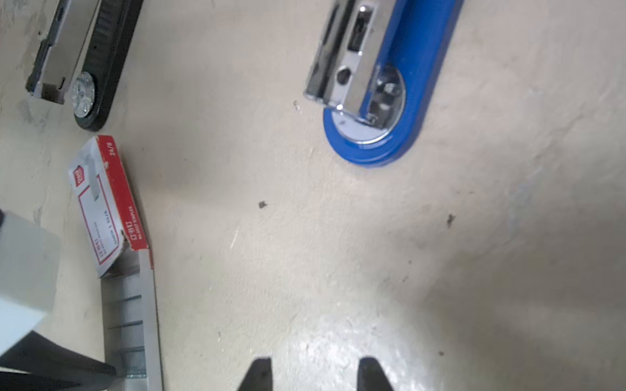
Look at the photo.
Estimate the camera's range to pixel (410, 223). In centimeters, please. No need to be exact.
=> 13 centimeters
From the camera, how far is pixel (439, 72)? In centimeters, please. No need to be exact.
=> 12 centimeters
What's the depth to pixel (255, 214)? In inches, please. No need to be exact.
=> 7 inches
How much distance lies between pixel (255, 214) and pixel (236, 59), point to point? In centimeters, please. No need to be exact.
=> 7 centimeters
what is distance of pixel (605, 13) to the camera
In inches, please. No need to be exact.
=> 4 inches
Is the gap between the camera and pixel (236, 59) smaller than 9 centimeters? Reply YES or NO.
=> NO
